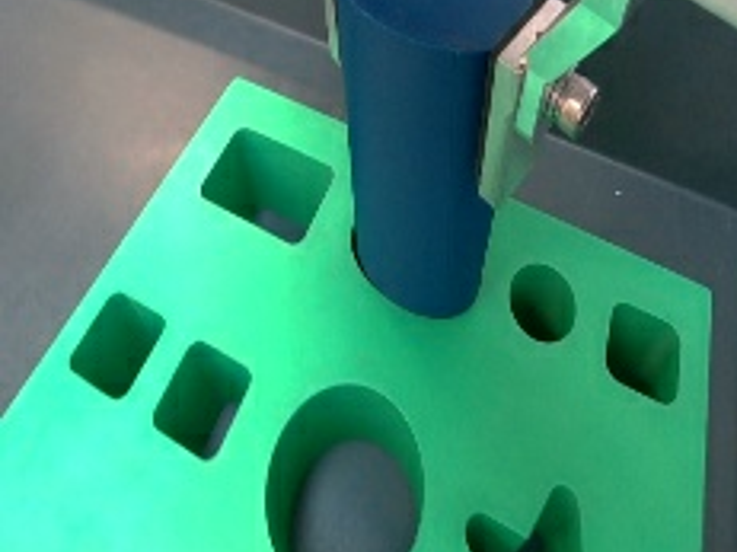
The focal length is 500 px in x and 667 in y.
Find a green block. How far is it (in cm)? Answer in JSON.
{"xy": [119, 486], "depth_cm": 16.2}
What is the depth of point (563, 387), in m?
0.180
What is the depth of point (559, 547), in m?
0.179
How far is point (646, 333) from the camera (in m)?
0.201
